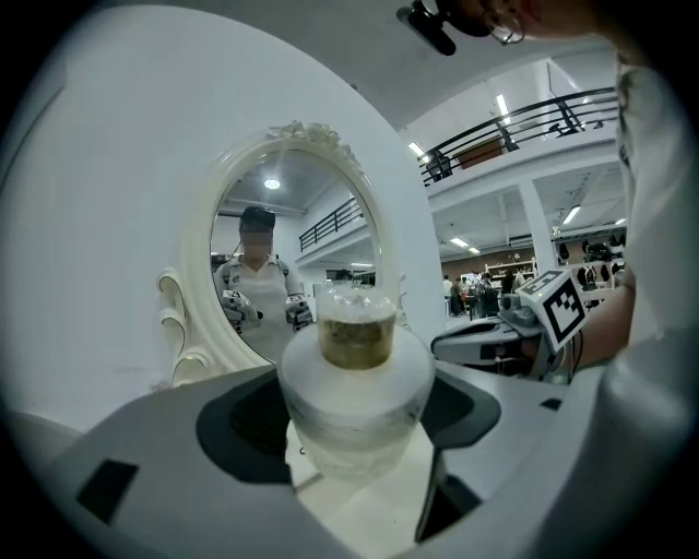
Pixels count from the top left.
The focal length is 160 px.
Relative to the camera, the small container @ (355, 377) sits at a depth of 3 in.
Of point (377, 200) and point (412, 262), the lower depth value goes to point (377, 200).
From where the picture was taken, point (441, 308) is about 33 in away.
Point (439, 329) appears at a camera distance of 31 in.
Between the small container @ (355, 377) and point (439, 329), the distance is 34 in.
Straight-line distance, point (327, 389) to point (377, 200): 21 in.
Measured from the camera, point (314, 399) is 3 in away.
